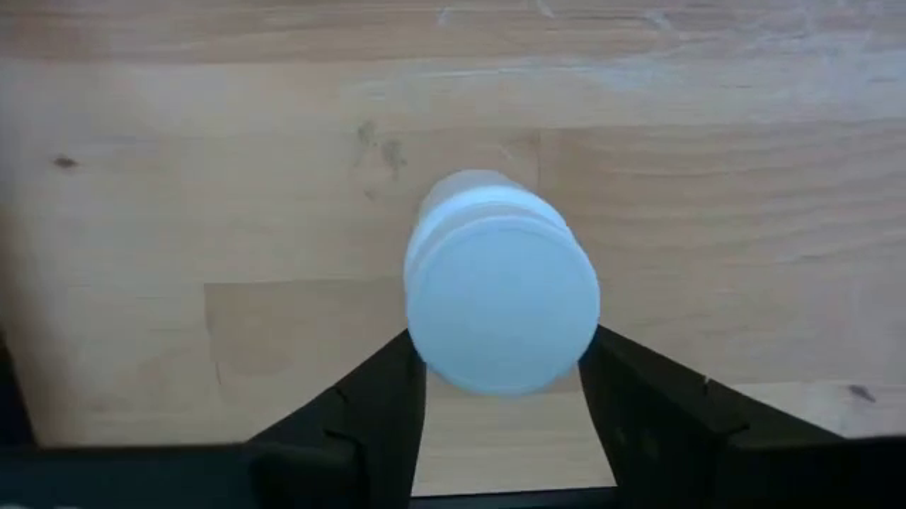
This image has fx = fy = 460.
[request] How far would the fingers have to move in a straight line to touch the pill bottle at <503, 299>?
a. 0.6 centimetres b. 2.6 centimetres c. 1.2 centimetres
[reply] b. 2.6 centimetres
